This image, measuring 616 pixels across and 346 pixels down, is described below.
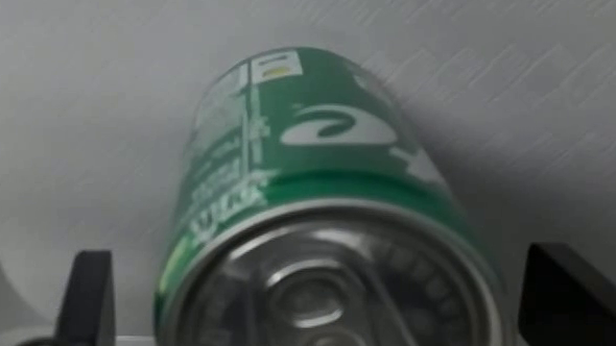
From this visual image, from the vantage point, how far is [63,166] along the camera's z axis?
0.212 m

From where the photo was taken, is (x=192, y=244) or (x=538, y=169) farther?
(x=538, y=169)

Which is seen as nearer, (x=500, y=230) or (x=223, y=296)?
(x=223, y=296)

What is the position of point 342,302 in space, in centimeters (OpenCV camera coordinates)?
(0.5, 1.9, 11.6)

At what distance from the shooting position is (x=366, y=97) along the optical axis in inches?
6.53

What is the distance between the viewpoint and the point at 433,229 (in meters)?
0.114

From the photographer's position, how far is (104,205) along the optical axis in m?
0.217

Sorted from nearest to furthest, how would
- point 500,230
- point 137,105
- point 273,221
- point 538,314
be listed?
point 273,221 → point 538,314 → point 137,105 → point 500,230

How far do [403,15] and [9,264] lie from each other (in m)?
0.135

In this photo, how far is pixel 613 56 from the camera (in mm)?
215

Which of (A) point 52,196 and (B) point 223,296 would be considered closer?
(B) point 223,296

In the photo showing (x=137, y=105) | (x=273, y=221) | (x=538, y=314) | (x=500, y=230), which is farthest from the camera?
(x=500, y=230)

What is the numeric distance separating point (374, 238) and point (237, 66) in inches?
4.00

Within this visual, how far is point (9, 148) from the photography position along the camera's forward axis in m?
0.209

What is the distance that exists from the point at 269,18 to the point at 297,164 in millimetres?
91

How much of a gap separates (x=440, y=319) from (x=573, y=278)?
1.57 inches

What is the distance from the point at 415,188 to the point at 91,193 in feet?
0.407

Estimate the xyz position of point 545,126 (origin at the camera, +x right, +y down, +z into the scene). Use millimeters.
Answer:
(63, -12, 221)

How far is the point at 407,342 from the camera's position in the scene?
0.393 feet

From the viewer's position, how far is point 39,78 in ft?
0.666

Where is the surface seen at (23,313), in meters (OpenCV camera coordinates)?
(-0.088, 0.044, 0.226)

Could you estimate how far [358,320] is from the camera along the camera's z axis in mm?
117

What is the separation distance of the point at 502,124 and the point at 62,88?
121 millimetres
